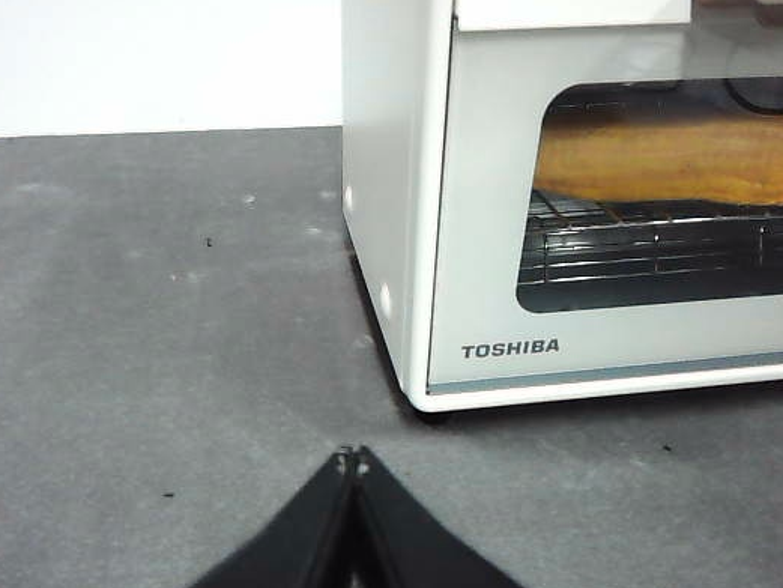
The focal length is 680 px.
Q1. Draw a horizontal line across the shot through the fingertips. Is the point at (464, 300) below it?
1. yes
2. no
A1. 2.

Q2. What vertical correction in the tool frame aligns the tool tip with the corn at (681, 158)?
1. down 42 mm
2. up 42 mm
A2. 2.

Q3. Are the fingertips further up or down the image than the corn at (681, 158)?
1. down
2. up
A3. 1.

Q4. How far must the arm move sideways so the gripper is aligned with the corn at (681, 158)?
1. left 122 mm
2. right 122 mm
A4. 2.

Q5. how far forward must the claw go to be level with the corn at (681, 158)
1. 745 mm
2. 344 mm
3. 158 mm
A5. 3.

